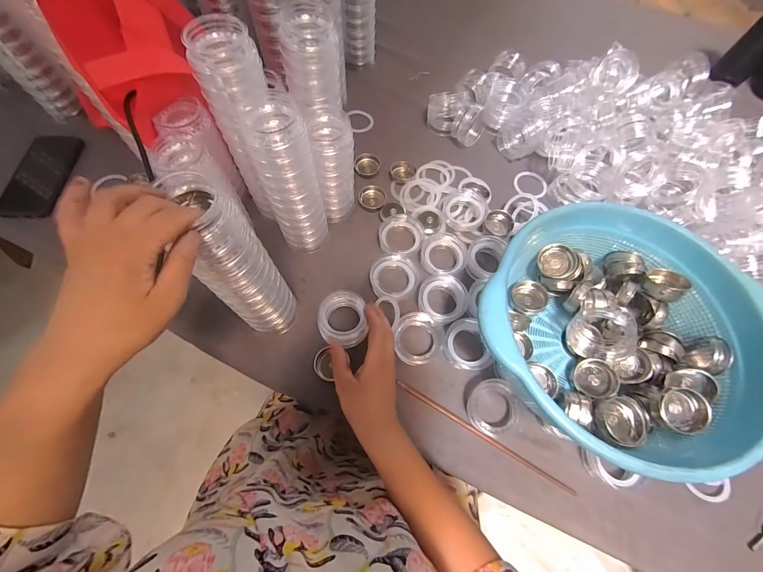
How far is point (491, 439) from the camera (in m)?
0.413
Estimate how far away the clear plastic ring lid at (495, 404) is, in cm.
41.9
